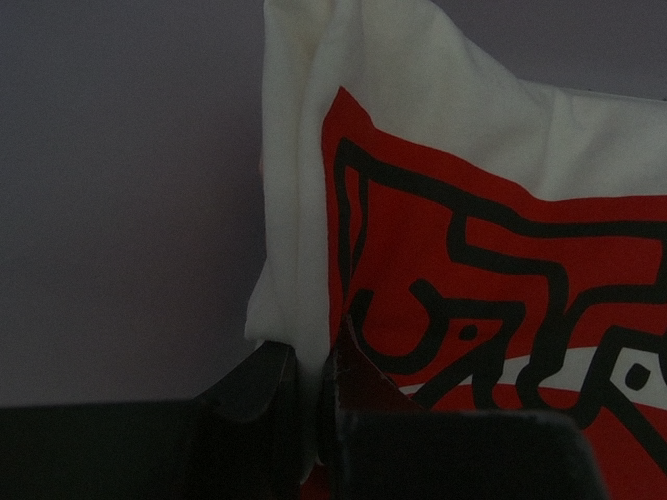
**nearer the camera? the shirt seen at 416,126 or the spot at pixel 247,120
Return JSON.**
{"result": "shirt seen at 416,126"}

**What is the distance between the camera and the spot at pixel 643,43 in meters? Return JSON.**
{"result_m": 0.222}

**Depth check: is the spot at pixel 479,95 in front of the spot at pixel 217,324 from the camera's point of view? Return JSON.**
{"result": true}

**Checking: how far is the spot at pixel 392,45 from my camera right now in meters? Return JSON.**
{"result_m": 0.148}

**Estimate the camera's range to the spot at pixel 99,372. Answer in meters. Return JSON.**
{"result_m": 0.166}

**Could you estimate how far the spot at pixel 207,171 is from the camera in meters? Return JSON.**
{"result_m": 0.202}

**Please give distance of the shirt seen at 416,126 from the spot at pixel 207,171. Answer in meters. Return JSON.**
{"result_m": 0.105}

